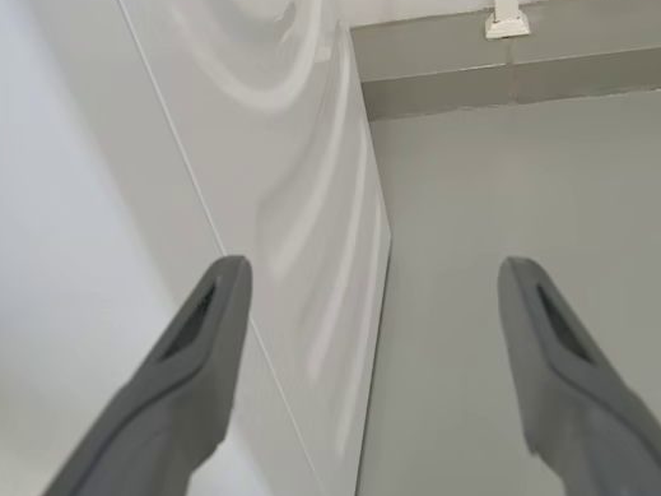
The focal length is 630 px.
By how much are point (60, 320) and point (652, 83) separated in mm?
920

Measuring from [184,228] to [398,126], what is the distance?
769 mm

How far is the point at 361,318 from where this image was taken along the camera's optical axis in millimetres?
596

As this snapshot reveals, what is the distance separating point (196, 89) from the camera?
293mm

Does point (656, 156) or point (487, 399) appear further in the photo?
point (656, 156)

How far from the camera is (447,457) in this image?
1.849 feet

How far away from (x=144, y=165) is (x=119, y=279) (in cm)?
4.9

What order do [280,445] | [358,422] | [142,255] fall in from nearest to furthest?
[142,255] → [280,445] → [358,422]

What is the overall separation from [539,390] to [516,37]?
1.04 meters

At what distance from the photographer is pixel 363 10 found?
1.11 metres

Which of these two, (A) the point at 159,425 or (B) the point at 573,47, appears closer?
(A) the point at 159,425

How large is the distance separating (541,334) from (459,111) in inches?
37.94

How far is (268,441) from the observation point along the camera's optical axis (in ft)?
1.19

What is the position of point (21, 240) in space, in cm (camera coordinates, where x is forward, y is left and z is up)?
(25.7, 12.4, 0.3)

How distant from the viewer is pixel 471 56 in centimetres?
98.7

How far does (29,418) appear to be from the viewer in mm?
350

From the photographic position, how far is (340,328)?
0.53 m

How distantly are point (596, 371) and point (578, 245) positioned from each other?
688 mm

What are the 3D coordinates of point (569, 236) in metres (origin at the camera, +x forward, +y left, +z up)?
(0.727, -0.283, 0.013)

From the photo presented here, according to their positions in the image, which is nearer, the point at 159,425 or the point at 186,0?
the point at 159,425

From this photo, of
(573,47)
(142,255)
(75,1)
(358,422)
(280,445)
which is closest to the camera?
(75,1)

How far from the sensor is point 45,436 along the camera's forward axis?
14.14 inches

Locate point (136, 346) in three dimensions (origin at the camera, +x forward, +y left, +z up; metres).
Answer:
(0.291, 0.086, -0.044)
